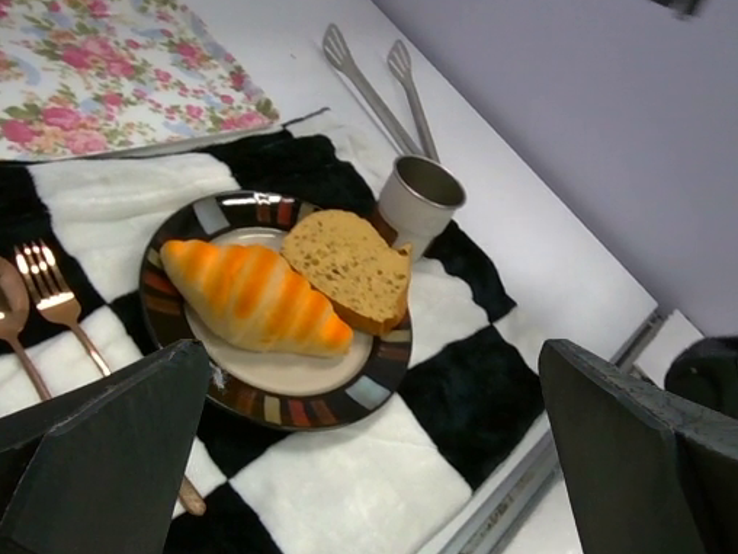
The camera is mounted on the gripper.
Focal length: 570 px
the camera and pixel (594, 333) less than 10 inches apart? Nope.
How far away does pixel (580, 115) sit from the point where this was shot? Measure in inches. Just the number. 31.8
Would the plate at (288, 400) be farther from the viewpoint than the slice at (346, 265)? Nope.
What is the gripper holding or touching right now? Nothing, it looks empty.
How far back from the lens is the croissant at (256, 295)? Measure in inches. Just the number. 15.7
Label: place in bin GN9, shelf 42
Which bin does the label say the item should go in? Bin GN9
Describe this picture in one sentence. A robot gripper's dark fingers are in front of a white table where a plate of bread sits on a black and white checked cloth, with a metal cup, tongs and copper-colored cutlery nearby.
